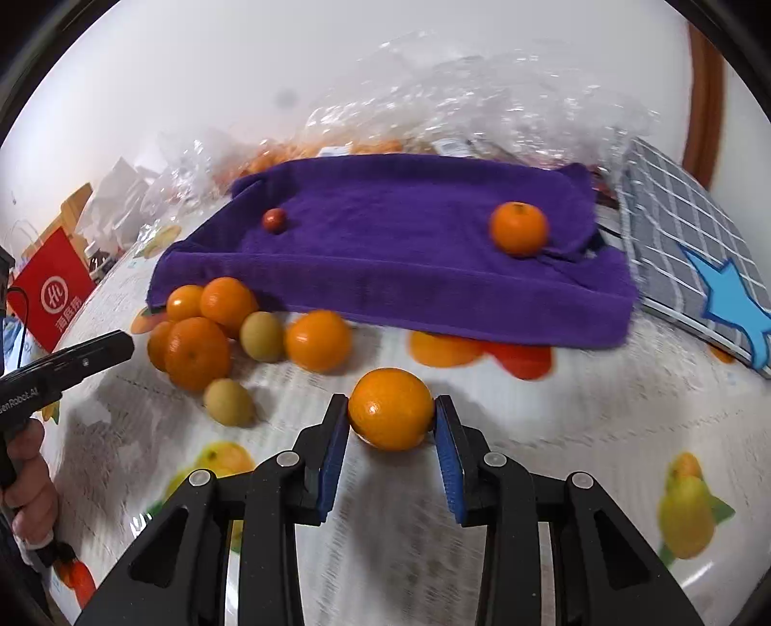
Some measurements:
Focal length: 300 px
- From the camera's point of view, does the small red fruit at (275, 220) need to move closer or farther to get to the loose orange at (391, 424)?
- closer
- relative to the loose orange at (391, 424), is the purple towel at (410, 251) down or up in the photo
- up
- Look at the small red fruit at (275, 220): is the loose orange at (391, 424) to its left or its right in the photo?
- right
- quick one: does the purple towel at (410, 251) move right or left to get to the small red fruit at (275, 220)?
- left
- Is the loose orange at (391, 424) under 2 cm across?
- no
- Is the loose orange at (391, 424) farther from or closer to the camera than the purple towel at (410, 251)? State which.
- closer
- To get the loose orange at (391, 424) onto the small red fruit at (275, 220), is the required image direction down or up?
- up
